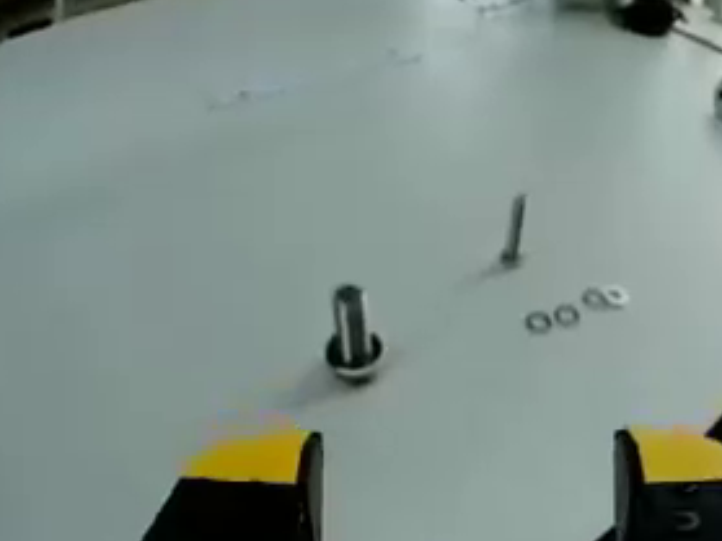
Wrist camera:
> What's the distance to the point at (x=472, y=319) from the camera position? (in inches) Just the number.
15.0
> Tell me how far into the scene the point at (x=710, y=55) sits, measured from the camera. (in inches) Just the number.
29.7
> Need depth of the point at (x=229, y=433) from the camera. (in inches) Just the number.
12.7
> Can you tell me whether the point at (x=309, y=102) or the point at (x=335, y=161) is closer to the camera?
point at (x=335, y=161)
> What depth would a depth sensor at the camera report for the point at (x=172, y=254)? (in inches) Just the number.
17.3
